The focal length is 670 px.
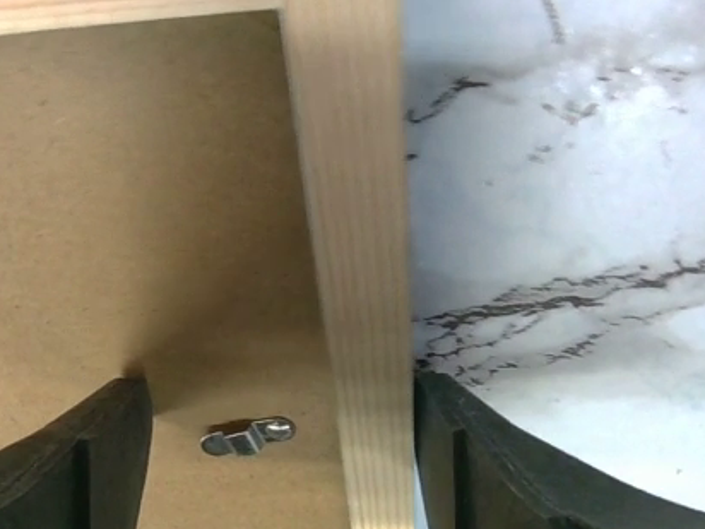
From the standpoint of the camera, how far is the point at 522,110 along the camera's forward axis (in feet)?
0.379

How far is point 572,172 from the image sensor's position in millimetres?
122

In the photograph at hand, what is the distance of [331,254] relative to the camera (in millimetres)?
120

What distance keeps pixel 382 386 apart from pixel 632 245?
2.16 inches

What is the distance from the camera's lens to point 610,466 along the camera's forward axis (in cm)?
16.7

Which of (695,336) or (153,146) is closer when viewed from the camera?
(153,146)

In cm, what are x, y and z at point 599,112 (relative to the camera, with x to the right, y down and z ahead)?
(4.1, -2.5, 11.5)

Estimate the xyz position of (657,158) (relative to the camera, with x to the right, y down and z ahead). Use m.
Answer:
(0.052, -0.018, 0.120)

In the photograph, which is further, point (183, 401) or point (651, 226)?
point (183, 401)

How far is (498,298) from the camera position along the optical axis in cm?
13.8

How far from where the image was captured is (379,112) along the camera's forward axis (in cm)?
10.4

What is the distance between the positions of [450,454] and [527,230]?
0.047m

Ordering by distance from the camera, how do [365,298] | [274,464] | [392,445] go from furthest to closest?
[274,464]
[392,445]
[365,298]

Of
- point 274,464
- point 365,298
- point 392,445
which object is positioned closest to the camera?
point 365,298

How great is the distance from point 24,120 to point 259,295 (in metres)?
0.054

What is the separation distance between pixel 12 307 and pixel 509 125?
109 millimetres

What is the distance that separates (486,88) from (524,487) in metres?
0.064

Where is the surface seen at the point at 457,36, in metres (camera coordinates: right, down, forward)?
(0.016, -0.036, 0.109)

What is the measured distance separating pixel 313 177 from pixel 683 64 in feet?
0.200

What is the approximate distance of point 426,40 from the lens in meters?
0.109

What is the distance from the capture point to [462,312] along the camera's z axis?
0.463ft

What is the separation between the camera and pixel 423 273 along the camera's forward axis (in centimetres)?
13.6
